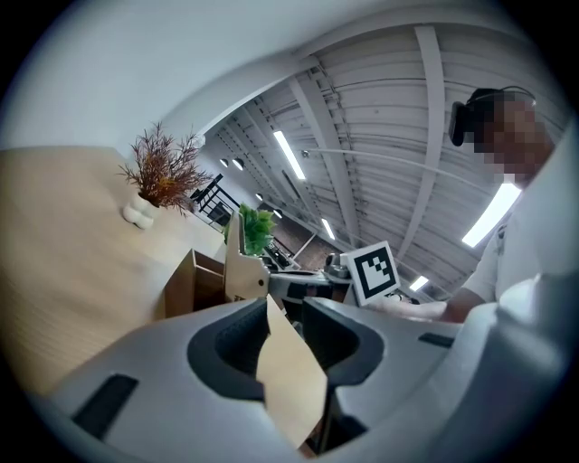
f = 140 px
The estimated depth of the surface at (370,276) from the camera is 15 centimeters.
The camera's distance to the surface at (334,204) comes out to 384 centimeters.
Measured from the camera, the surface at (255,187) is 464 centimeters away.
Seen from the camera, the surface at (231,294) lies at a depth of 17 centimeters.
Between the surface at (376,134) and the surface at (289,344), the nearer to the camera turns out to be the surface at (289,344).
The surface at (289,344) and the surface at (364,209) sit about 335 centimeters from each other.
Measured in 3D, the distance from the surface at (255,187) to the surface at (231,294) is 488 centimeters.
